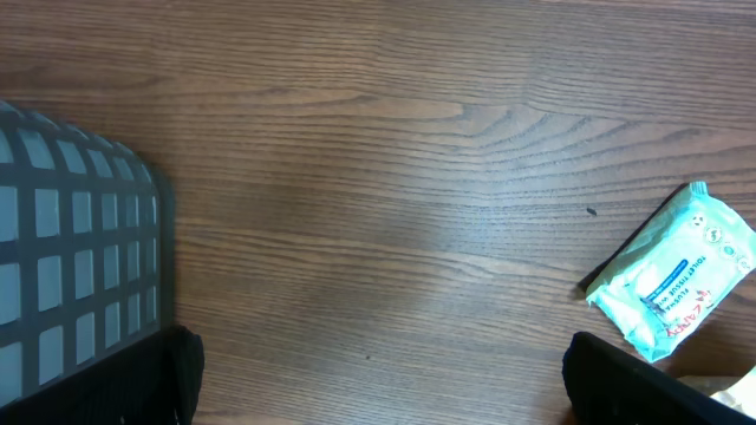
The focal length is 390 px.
Input: If you kept only the pixel columns with index below width / 2, would the part of the grey grid basket near (79, 198) still be visible?
Output: Yes
Input: Which of left or right would make the claim 'the crinkly green-and-blue plastic packet near (683, 263) isn't on the gripper's ___' a lie, judging by the camera view?
Output: Right
